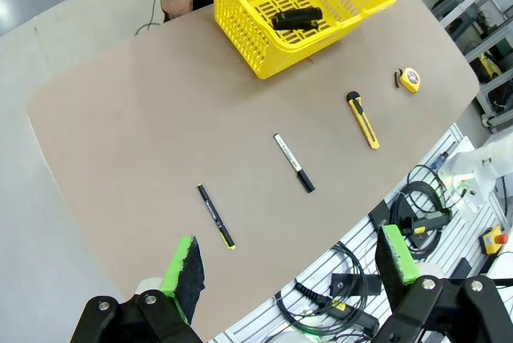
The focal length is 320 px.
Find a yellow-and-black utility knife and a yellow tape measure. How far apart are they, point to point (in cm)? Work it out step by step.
Yellow-and-black utility knife: pixel (353, 98), depth ≈ 72.7 cm
Yellow tape measure: pixel (406, 77), depth ≈ 78.8 cm
Difference in the image plane ≈ 18.3 cm
Depth difference = 78.8 - 72.7 = 6.1 cm
Total distance = √(difference in the image plane² + depth difference²) = √(18.3² + 6.1²) = 19.3 cm
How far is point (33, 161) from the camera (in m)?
1.260
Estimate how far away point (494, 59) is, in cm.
220.4
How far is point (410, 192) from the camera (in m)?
0.873
